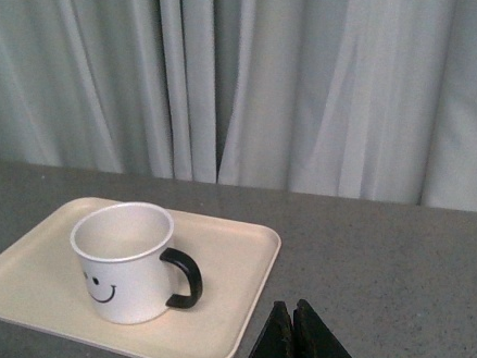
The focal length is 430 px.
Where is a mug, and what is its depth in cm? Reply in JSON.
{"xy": [121, 263], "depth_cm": 36.4}
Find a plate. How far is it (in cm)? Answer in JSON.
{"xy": [29, 278], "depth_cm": 47.9}
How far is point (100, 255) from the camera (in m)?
0.441
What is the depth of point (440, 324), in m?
0.417
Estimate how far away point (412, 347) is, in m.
0.393
